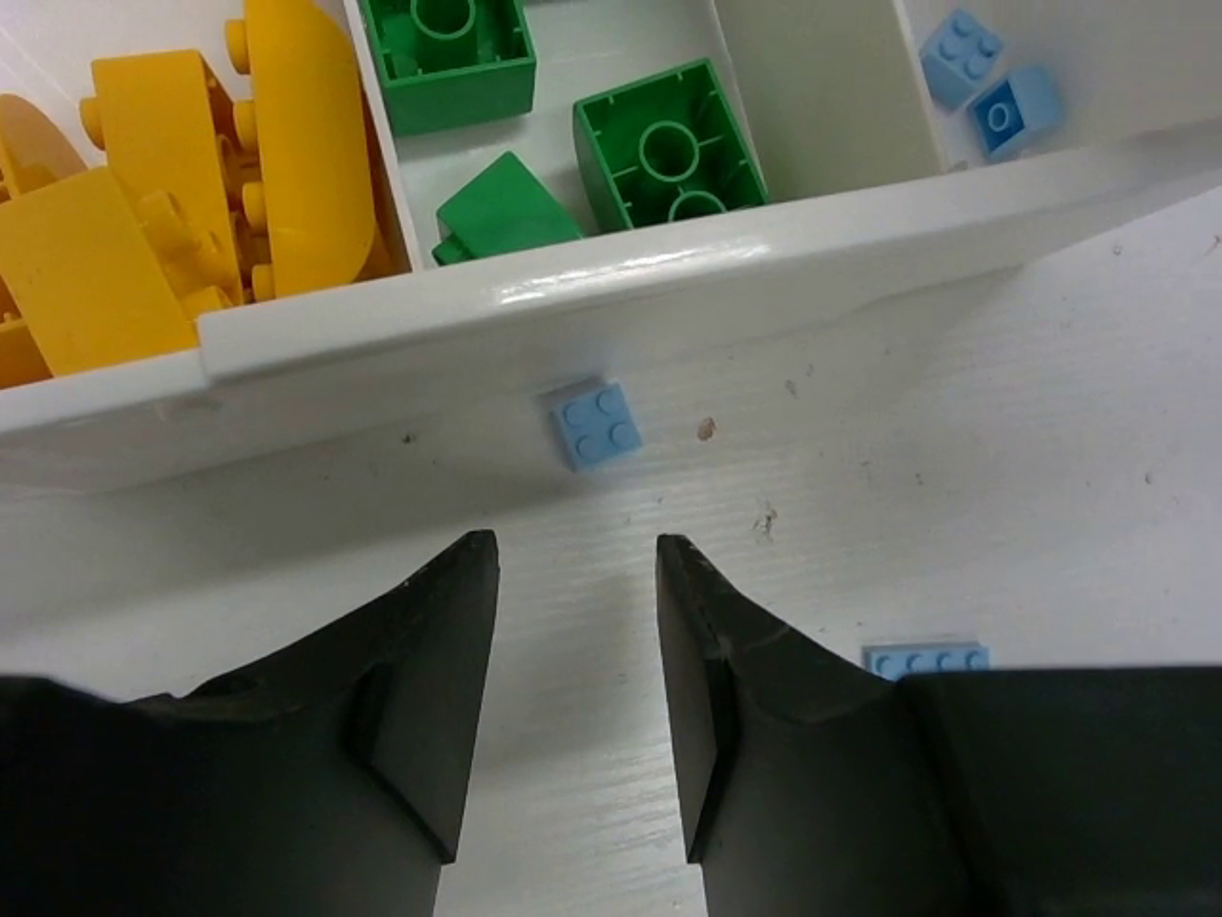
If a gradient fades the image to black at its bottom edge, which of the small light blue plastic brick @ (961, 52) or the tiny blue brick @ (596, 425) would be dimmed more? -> the tiny blue brick
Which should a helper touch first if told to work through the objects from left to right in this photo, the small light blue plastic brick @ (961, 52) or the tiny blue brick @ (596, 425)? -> the tiny blue brick
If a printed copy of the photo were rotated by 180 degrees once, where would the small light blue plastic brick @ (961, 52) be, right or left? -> left
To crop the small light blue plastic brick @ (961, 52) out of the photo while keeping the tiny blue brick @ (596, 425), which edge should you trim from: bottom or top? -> top
